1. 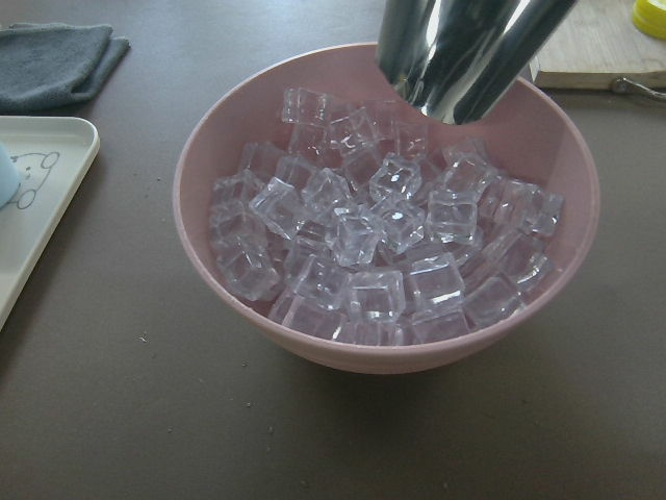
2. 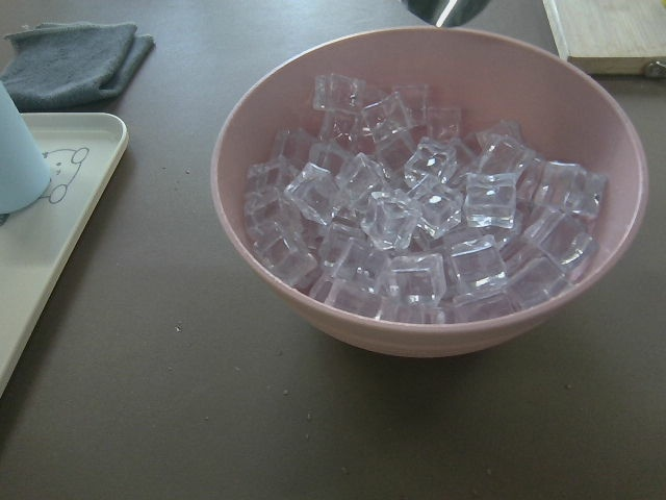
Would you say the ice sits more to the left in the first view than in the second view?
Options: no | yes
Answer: yes
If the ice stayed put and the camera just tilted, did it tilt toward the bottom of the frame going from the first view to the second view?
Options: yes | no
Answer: yes
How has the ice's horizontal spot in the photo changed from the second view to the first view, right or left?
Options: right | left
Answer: left
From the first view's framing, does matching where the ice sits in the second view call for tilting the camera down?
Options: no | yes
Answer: yes
